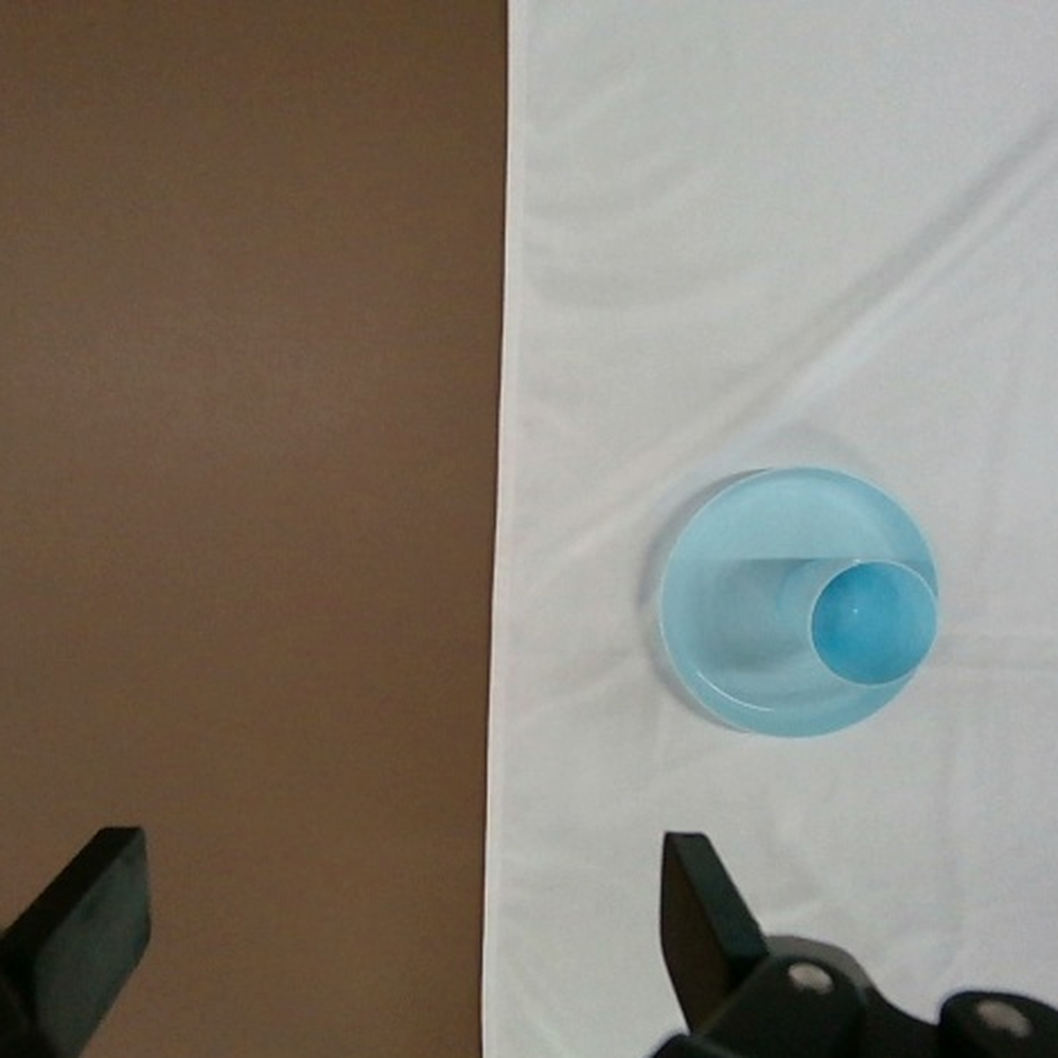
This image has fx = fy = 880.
> In the picture, is moving to the cup from the centre a move towards or away from the right edge?
Towards.
> For a grab at the centre of this view, which way should the robot correct to get the cup, right or left?
Right.
